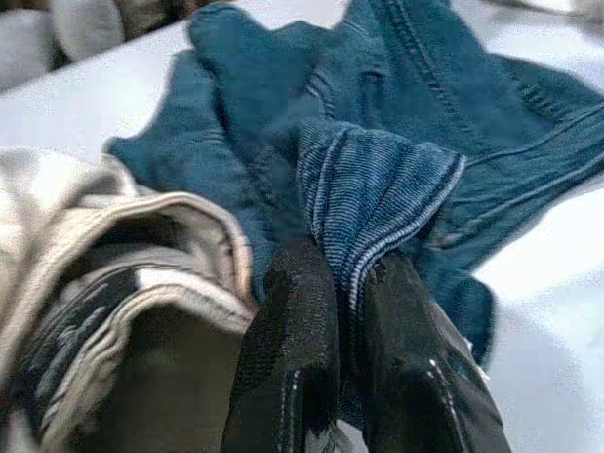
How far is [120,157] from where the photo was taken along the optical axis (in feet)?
0.921

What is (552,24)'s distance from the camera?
35.7 centimetres

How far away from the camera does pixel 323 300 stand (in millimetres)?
66

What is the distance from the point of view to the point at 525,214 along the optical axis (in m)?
0.223

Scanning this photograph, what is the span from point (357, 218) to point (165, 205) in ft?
0.191

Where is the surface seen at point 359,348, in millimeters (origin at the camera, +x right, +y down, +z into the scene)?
(10, 22, 70)

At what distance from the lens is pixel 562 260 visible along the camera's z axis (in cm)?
20.4

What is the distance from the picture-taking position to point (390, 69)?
0.233 metres

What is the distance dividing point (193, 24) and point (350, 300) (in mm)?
272

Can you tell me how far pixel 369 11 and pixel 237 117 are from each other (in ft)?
0.333

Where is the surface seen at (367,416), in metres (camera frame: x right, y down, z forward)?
(0.011, 0.031, 0.064)

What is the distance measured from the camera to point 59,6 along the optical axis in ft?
3.381

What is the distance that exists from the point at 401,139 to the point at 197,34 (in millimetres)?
231

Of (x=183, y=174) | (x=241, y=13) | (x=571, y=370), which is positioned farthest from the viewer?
(x=241, y=13)

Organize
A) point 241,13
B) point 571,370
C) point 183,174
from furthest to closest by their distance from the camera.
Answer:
point 241,13 → point 183,174 → point 571,370

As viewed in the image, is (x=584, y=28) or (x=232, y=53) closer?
(x=232, y=53)

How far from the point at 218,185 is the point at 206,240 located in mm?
90

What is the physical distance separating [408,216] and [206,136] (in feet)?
0.594

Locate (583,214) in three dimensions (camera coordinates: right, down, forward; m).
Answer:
(0.159, -0.007, 0.219)

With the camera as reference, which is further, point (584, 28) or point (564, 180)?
point (584, 28)

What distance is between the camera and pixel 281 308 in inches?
2.59

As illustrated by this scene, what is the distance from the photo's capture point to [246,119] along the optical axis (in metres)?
0.251

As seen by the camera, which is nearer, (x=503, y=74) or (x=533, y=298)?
(x=533, y=298)
